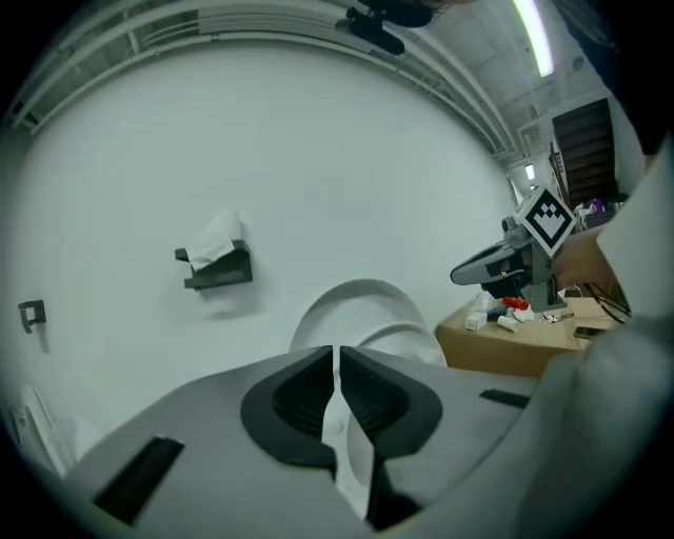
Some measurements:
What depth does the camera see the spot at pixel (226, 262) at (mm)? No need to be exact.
~344 mm

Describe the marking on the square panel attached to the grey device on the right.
black-and-white blocky marker pattern

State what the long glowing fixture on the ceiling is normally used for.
It is used to light up the room.

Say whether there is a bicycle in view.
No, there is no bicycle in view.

